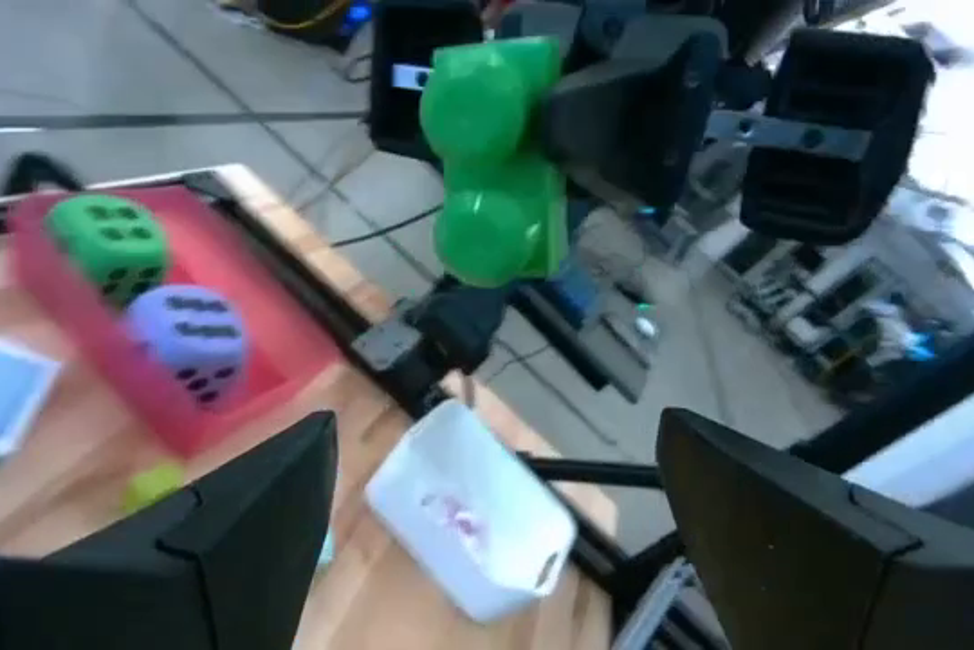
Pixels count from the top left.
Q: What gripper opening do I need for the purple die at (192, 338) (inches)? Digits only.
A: 4.1
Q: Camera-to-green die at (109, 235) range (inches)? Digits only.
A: 19.2
